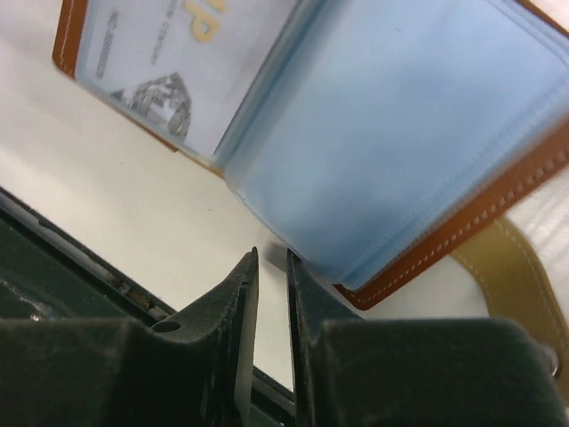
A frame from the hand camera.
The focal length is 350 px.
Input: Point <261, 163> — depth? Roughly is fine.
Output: 12 centimetres
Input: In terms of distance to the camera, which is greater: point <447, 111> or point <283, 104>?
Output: point <283, 104>
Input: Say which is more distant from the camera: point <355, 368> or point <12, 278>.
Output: point <12, 278>
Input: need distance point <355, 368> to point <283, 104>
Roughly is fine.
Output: 10 centimetres
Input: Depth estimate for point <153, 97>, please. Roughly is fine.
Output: 13 centimetres
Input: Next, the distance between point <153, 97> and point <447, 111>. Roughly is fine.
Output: 10 centimetres
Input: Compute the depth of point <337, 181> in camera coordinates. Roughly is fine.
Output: 11 centimetres
